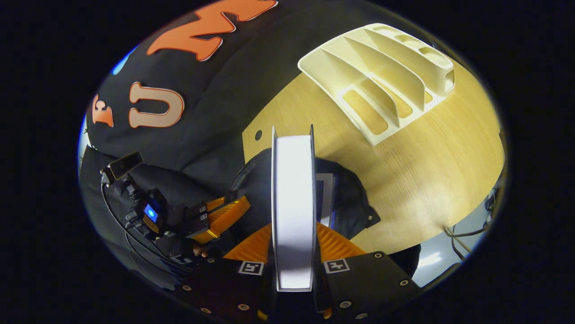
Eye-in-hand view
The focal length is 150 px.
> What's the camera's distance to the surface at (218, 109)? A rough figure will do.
58cm
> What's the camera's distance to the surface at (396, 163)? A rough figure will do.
25cm
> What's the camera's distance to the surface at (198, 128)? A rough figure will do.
64cm
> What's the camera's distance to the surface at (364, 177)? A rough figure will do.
30cm
